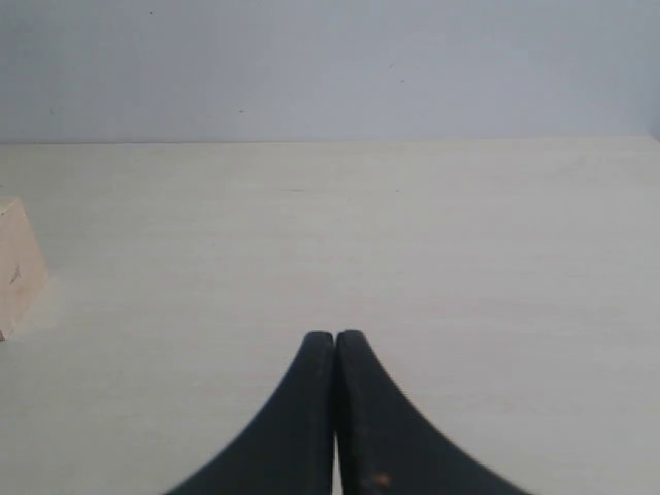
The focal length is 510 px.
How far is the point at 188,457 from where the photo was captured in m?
0.292

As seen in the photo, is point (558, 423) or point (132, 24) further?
point (132, 24)

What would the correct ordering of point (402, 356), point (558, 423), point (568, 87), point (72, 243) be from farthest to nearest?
point (568, 87) > point (72, 243) > point (402, 356) > point (558, 423)

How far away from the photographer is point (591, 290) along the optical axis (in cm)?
41.8

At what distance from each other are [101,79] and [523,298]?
54.8 cm

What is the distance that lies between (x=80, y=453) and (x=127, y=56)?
1.575 feet

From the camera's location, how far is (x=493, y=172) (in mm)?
599

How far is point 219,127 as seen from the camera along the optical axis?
0.674m

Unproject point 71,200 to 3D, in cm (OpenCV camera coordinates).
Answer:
(-27.0, -2.8, 53.9)

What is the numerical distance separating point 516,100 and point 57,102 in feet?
1.926

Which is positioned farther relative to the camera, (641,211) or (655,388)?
(641,211)

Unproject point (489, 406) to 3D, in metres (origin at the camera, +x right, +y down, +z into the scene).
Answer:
(0.101, 0.113, 0.322)

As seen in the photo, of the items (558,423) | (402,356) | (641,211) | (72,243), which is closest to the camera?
(558,423)

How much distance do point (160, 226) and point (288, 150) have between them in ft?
0.716

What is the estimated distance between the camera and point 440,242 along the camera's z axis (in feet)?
1.557

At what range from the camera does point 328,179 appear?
0.584m

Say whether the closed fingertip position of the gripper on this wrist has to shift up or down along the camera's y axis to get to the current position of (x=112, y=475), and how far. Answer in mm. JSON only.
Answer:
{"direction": "down", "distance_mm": 103}

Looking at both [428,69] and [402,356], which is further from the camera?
[428,69]

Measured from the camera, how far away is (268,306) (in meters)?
0.399

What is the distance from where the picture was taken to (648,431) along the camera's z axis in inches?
12.14

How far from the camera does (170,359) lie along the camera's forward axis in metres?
0.353

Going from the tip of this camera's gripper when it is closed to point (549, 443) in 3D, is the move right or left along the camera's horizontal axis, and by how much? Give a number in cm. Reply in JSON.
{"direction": "right", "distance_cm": 12.8}

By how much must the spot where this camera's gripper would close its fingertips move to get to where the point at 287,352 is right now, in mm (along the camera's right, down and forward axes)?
(-31, 54, 239)

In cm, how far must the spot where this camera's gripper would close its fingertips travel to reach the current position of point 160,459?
21.9

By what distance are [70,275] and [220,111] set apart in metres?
0.309

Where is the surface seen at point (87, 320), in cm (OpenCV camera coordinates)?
(-18.2, 7.0, 38.6)

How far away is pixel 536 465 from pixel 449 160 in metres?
0.405
